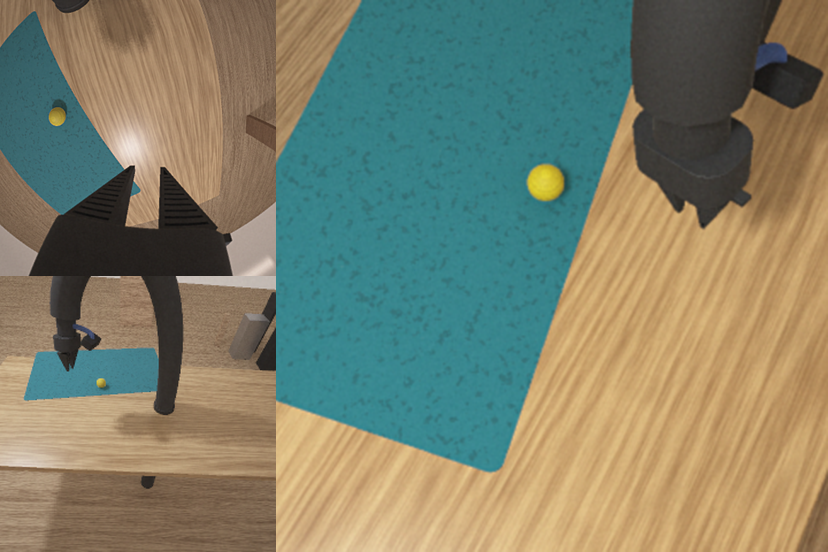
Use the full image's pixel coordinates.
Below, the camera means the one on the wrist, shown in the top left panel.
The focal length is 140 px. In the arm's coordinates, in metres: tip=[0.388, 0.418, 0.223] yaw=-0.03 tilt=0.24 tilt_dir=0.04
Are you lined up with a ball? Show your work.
Ball: pixel (57, 116)
Spot straight below the gripper: (134, 112)
Gap right in the image ≈ -0.173 m
Gap up in the image ≈ 0.018 m (measured parallel to the ground, though from here the point appears below the landing spot)
Image right, in the arm's axes = (cos(yaw), sin(yaw)) = (cos(-0.03), sin(-0.03)) = (1.000, -0.030)
Image up, in the arm's axes = (-sin(yaw), cos(yaw)) = (0.030, 1.000)
Move = gap right · image right + gap up · image up = -0.173 · (1.000, -0.030) + 0.018 · (0.030, 1.000) = (-0.172, 0.023) m
New position = tip + move = (0.388, 0.418) + (-0.172, 0.023) = (0.216, 0.441) m
Length of the move = √((-0.172)² + 0.023²) = 0.174 m
Lined up (within 0.02 m)? 0.174 ≥ 0.02, so no
